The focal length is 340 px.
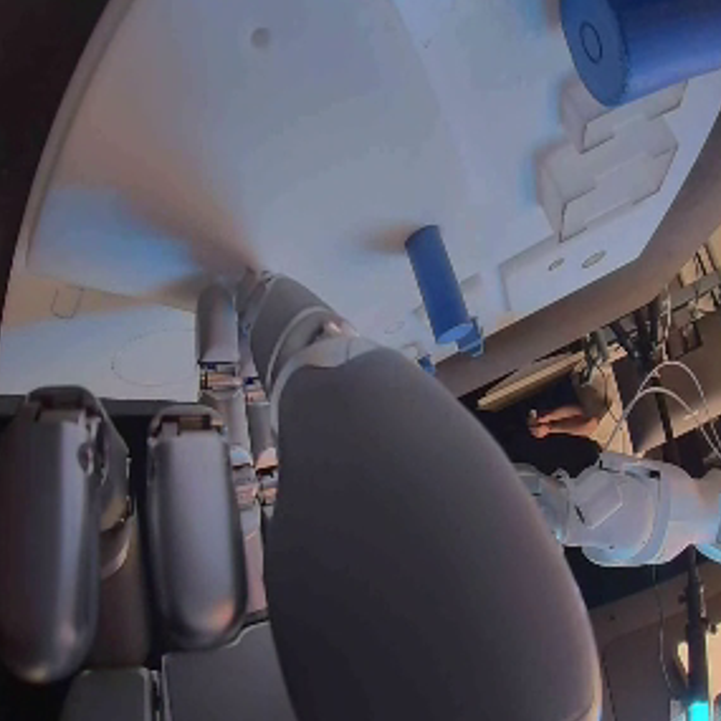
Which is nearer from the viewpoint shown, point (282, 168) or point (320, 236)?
point (282, 168)

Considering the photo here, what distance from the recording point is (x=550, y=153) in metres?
0.135

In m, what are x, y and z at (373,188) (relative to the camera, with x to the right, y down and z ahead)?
(0.005, -0.051, 0.122)

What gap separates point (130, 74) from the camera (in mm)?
57

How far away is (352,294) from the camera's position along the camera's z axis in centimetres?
17.8

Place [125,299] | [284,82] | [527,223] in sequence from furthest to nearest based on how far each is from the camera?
1. [527,223]
2. [125,299]
3. [284,82]

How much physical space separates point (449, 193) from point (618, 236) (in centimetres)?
19.0

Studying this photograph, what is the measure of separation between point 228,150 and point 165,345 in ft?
0.352

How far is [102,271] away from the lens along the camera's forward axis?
96 millimetres

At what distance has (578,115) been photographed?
0.354 feet

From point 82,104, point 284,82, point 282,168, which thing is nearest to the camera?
point 82,104

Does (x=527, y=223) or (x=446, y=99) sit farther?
(x=527, y=223)

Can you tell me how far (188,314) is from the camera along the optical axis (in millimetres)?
147

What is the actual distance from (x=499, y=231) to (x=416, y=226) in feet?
0.214

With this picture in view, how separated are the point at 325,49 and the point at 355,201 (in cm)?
5.1

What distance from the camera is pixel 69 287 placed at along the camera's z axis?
0.327ft

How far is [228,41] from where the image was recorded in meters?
0.064

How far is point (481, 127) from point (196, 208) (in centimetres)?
10.3

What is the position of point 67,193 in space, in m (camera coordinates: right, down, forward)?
(-0.079, -0.040, 0.069)

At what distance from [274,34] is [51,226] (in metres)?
0.076

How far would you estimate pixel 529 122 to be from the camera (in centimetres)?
11.7

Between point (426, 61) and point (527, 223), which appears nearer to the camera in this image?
point (426, 61)

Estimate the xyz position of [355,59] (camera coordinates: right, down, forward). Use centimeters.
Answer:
(0.0, -6.6, 8.1)
